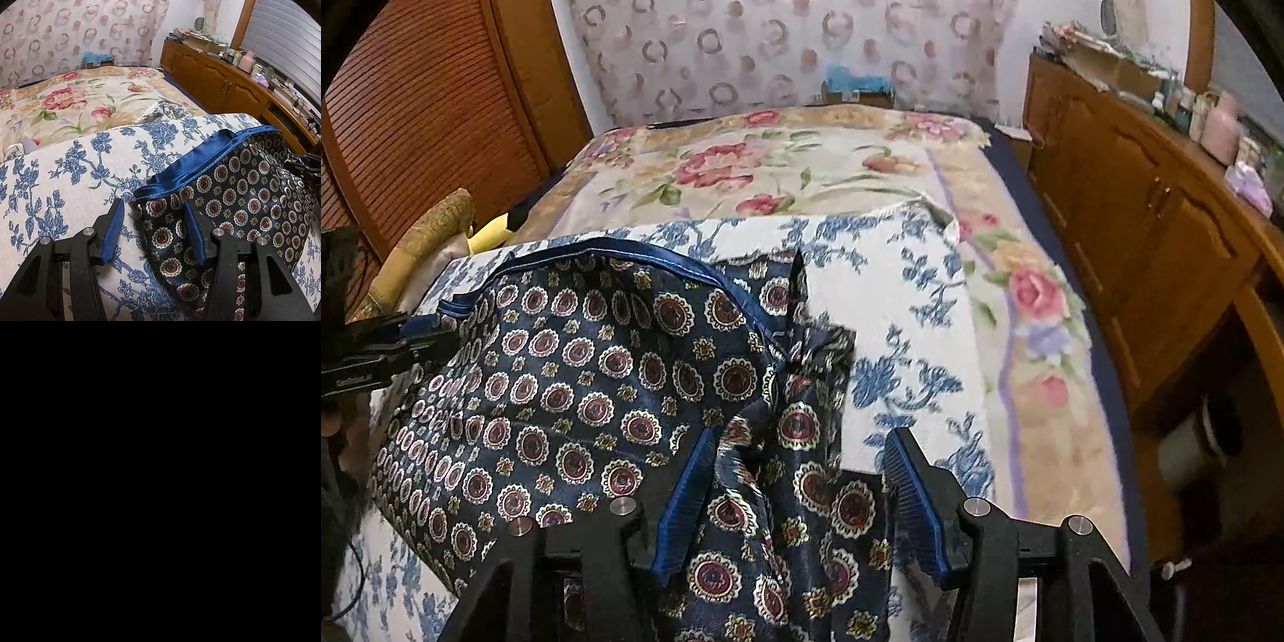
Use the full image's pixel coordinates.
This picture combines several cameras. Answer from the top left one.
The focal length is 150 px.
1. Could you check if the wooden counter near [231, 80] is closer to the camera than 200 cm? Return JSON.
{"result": true}
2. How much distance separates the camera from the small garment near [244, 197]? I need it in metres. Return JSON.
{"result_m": 0.143}
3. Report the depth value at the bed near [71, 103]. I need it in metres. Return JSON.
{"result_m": 0.618}
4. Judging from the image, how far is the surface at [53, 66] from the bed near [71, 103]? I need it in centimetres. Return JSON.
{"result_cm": 111.4}
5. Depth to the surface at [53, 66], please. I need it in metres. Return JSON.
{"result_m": 1.097}
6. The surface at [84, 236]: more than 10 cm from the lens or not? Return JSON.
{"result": false}
